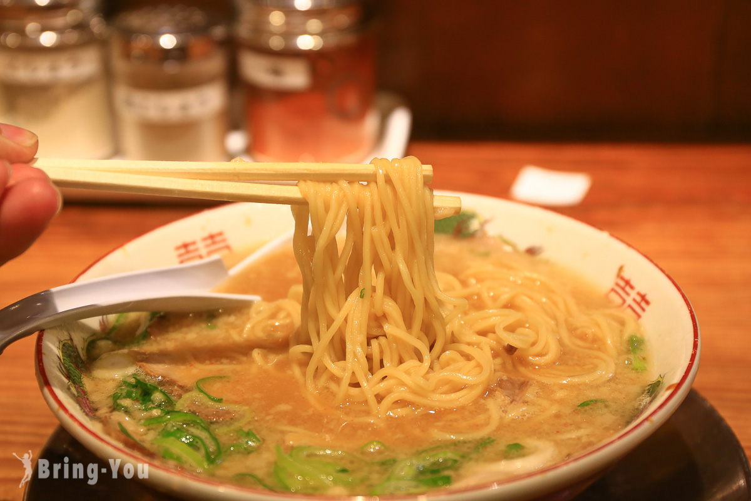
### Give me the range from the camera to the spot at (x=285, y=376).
0.360 metres

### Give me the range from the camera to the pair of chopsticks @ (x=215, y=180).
0.338 metres

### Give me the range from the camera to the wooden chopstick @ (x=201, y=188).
0.325 metres

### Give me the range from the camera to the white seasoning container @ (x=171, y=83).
0.542 metres

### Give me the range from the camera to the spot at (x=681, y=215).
0.558 metres

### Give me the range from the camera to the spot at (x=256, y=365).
0.366 metres

